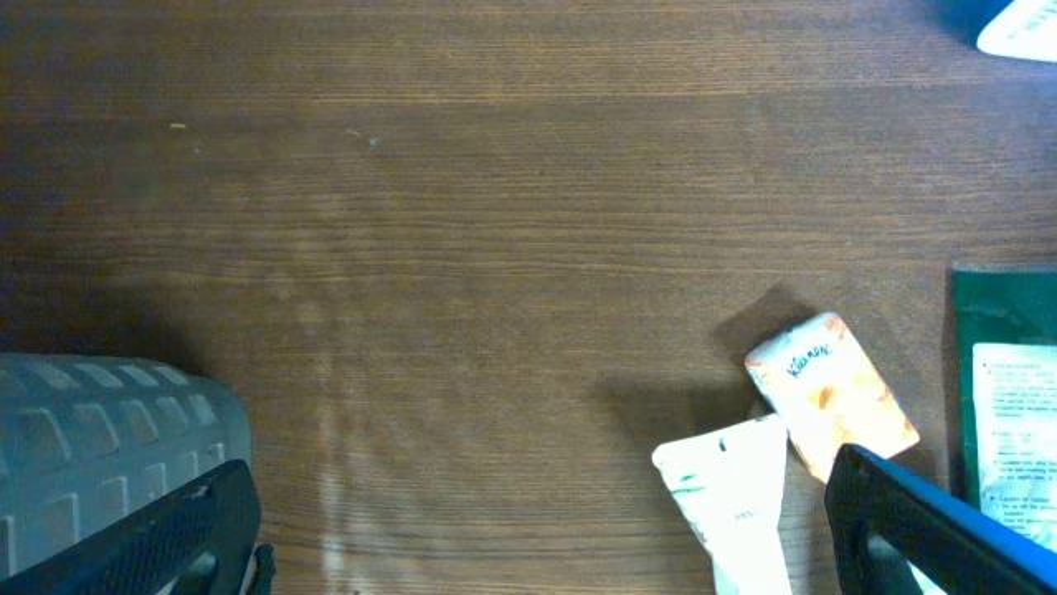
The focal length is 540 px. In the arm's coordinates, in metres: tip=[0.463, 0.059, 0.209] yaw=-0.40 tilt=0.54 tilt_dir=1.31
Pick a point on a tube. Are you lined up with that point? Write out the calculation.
Tube: at (720, 468)
Where the gripper would land: (560, 387)
Offset right in the image: about 0.081 m
Offset up in the image: about -0.035 m
Image right, in the arm's axes = (cos(yaw), sin(yaw)) = (cos(-0.40), sin(-0.40)) = (0.921, -0.389)
Image up, in the arm's axes = (-sin(yaw), cos(yaw)) = (0.389, 0.921)
Move = offset right * image right + offset up * image up = 0.081 * (0.921, -0.389) + (-0.035) * (0.389, 0.921) = (0.061, -0.064) m
Target = tip + move = (0.463, 0.059) + (0.061, -0.064) = (0.524, -0.005) m
Distance to move = sqrt(0.061^2 + (-0.064)^2) = 0.088 m
Lined up (within 0.02 m)? 0.088 >= 0.02, so no
